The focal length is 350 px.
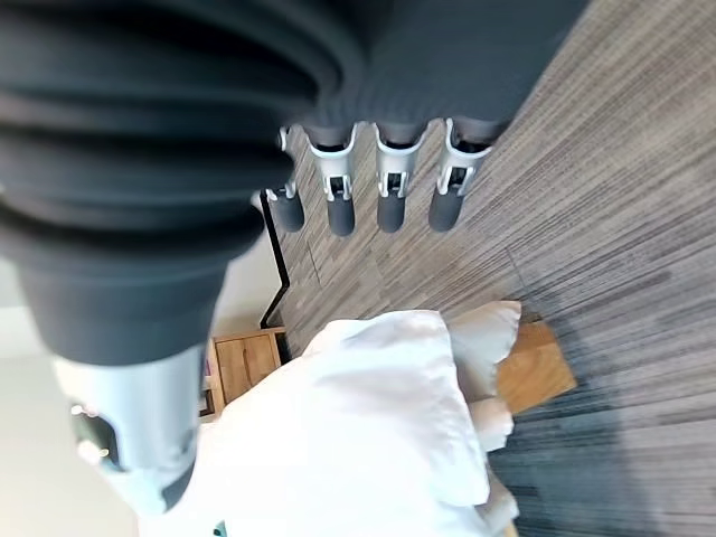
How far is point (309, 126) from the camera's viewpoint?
0.082 m

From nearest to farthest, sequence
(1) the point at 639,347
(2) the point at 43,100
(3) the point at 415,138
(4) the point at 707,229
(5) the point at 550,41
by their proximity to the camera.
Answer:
1. (2) the point at 43,100
2. (5) the point at 550,41
3. (3) the point at 415,138
4. (4) the point at 707,229
5. (1) the point at 639,347

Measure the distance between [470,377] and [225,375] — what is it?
4.678 feet

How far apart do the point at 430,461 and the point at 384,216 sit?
315mm

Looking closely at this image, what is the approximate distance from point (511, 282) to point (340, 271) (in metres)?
0.721

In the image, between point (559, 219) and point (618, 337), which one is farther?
point (559, 219)

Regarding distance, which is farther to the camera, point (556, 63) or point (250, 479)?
point (556, 63)

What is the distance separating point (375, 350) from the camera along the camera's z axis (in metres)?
0.443

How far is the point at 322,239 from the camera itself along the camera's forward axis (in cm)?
144.9

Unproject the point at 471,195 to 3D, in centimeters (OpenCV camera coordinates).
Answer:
(29.1, -20.2, 78.9)

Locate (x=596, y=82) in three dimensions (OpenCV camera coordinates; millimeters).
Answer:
(406, -323, 560)

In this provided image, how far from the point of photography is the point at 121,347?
6.3 centimetres

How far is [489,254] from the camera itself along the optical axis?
2.512 ft

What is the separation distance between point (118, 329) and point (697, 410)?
703 millimetres

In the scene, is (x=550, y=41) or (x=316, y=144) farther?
(x=316, y=144)

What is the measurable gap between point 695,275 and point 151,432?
66.3 centimetres

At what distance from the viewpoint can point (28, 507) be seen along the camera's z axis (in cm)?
146.1

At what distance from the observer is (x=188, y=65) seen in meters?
0.044

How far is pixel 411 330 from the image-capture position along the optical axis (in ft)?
1.567

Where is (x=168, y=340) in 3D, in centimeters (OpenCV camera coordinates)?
(-3.3, 1.0, 6.7)

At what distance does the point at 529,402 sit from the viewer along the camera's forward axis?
1.814ft

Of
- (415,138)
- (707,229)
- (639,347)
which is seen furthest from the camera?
(639,347)
